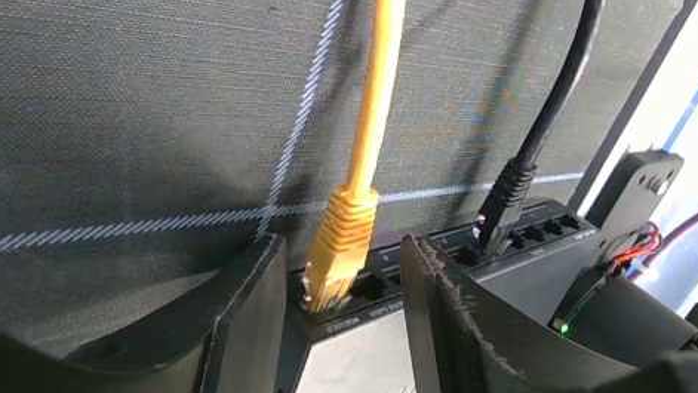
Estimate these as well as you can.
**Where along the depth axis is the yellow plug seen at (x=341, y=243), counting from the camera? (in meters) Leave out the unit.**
0.142

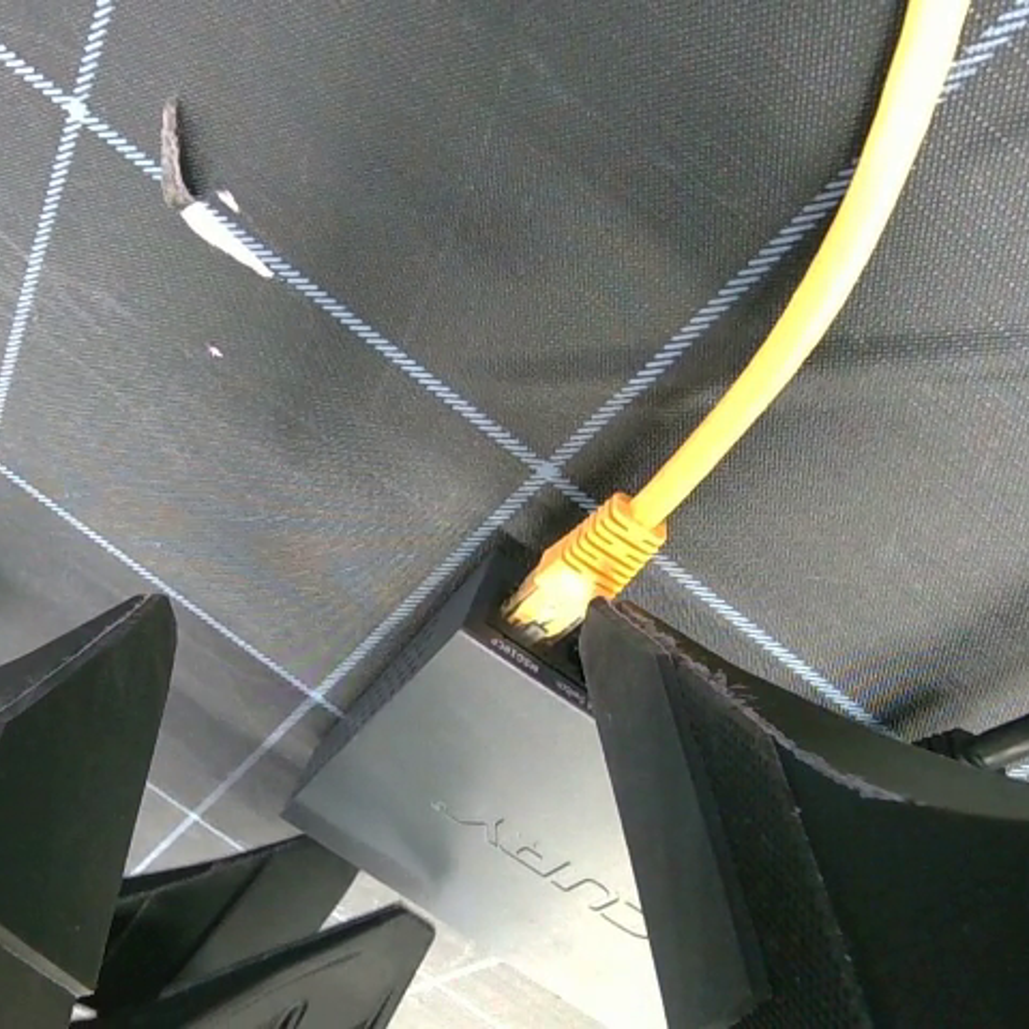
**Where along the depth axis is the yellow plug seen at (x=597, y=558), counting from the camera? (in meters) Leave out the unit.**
0.146

